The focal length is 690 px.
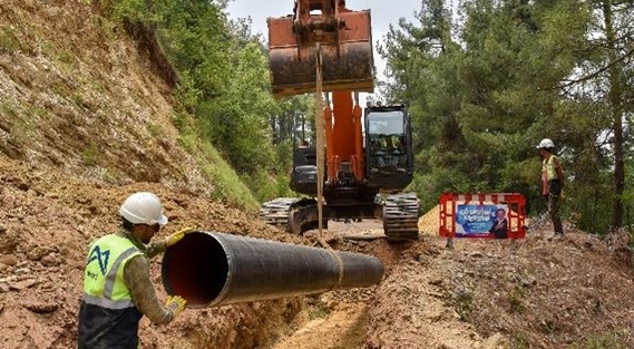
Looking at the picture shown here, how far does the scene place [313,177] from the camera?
44.7 feet

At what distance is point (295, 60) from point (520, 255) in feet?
18.2

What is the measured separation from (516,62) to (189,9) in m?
12.6

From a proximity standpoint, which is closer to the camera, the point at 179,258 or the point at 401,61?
the point at 179,258

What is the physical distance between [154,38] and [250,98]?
543 cm

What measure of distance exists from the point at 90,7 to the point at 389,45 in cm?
3043

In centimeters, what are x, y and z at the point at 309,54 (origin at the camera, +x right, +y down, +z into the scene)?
(-10, -153, 883)

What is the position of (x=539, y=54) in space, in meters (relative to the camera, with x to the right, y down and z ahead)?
(5.01, -2.70, 15.57)

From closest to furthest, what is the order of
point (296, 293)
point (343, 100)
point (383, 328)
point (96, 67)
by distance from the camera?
point (296, 293) → point (383, 328) → point (343, 100) → point (96, 67)

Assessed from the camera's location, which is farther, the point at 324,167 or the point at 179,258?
the point at 324,167

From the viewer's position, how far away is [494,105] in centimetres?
2839

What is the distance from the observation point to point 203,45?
2297 centimetres

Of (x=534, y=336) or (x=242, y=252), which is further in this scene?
(x=534, y=336)

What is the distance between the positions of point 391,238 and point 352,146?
1.77 meters

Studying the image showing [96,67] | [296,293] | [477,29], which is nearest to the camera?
[296,293]

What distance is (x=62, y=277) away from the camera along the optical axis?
6081 mm

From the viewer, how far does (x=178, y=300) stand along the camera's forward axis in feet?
15.1

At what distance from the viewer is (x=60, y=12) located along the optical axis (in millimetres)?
14586

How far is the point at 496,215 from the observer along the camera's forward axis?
12.8 m

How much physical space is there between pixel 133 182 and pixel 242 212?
6.20ft

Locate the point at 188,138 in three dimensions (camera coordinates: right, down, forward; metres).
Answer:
(-3.12, -0.87, 16.96)

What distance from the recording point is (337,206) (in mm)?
12923

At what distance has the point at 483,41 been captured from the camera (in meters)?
30.4
